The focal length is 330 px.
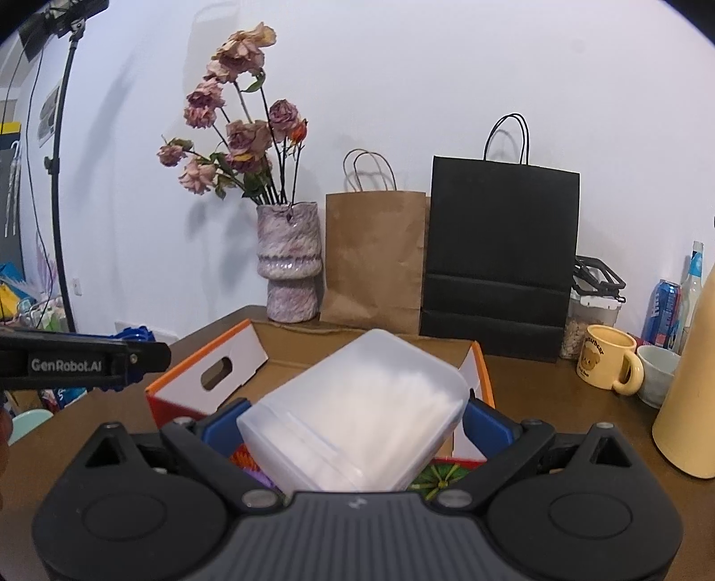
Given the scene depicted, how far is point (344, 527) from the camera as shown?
49mm

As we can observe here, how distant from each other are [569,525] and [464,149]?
26.10 inches

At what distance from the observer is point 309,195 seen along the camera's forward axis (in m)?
0.70

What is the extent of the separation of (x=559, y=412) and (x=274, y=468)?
0.42 m

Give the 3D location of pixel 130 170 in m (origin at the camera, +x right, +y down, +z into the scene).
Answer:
(-0.787, -0.524, 0.851)

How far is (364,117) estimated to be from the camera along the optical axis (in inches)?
23.58

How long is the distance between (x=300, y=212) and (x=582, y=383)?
0.59m

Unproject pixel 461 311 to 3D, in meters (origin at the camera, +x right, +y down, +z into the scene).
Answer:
(0.177, -0.020, 0.555)

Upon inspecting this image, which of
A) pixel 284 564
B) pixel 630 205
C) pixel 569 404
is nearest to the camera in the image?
pixel 284 564

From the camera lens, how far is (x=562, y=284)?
1.570ft

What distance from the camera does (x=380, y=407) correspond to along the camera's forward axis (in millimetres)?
118

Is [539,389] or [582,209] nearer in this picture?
[539,389]

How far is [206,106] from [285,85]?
0.853 ft

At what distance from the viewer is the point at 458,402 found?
12.5 cm

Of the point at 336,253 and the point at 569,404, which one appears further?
the point at 336,253

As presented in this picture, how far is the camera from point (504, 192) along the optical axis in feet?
1.56

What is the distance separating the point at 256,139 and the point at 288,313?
0.35 metres

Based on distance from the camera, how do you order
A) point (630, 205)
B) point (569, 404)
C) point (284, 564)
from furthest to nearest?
point (630, 205), point (569, 404), point (284, 564)

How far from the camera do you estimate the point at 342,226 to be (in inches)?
25.56

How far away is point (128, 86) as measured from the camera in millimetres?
746

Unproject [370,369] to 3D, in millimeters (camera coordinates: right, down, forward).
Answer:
(5, 19, 134)

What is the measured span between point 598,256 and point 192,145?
0.90m

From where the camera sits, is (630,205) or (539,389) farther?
(630,205)
